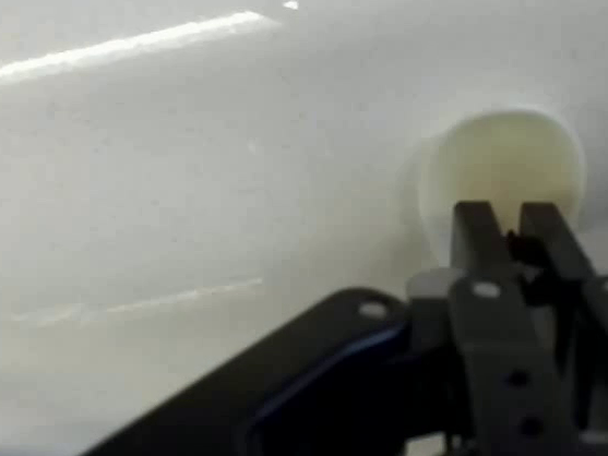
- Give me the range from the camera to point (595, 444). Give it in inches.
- About 3.8 inches.
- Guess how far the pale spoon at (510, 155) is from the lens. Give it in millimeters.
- About 171 millimeters.
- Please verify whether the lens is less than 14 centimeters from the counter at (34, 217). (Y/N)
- N.
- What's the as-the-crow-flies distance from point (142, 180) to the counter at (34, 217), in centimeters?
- About 2.8 centimeters.
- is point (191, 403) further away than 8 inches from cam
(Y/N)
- N.
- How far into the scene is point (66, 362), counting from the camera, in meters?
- About 0.210 meters.
